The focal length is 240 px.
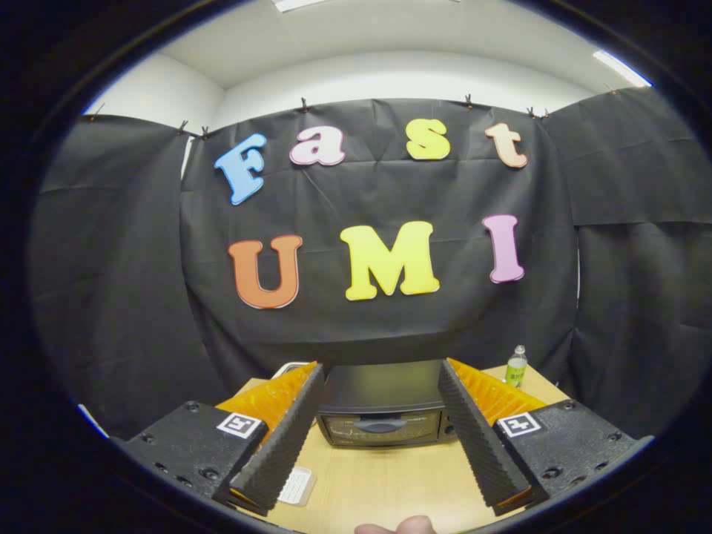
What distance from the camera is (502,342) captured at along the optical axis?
80.9cm

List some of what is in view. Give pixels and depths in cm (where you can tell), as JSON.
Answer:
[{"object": "wooden table", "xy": [385, 482]}, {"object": "toaster oven", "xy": [380, 412], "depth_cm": 38.9}, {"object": "small bottle", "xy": [515, 367], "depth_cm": 49.6}]

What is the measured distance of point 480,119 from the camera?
863 mm

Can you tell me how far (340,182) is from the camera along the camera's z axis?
87.7 centimetres

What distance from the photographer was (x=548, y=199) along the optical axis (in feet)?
2.615

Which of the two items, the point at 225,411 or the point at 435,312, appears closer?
the point at 225,411

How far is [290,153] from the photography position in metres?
0.884

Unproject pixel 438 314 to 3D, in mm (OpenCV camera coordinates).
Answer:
(300, 199, 822)

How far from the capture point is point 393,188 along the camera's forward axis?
2.873 feet

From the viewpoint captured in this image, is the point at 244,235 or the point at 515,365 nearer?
the point at 515,365

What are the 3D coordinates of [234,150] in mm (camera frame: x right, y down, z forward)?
(-594, -627, 886)

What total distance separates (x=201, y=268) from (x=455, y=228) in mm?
1059

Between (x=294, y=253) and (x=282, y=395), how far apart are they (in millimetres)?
803

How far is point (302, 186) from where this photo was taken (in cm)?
88.0

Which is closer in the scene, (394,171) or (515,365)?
(515,365)

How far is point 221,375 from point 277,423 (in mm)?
1109

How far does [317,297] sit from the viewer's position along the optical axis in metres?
0.856

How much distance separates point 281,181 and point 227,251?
390 millimetres
